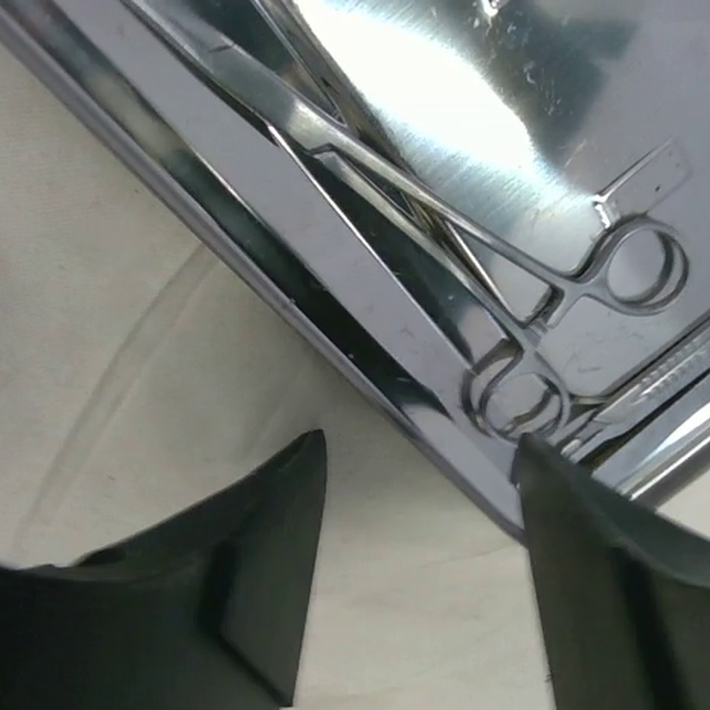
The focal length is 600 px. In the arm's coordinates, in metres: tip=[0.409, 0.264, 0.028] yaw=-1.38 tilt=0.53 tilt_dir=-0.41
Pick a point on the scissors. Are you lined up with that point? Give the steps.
Scissors: at (209, 52)
Spot straight below the gripper: (411, 431)
Error right in the image ≈ -0.037 m
Error up in the image ≈ 0.087 m
Image right, in the arm's axes = (cos(yaw), sin(yaw)) = (cos(-1.38), sin(-1.38)) = (0.190, -0.982)
Image up, in the arm's axes = (-sin(yaw), cos(yaw)) = (0.982, 0.190)
Move = error right · image right + error up · image up = -0.037 · (0.190, -0.982) + 0.087 · (0.982, 0.190) = (0.078, 0.053) m
Target = tip + move = (0.409, 0.264) + (0.078, 0.053) = (0.487, 0.317) m
Length of the move = √(0.078² + 0.053²) = 0.094 m
Lined up (within 0.02 m)? 0.094 ≥ 0.02, so no
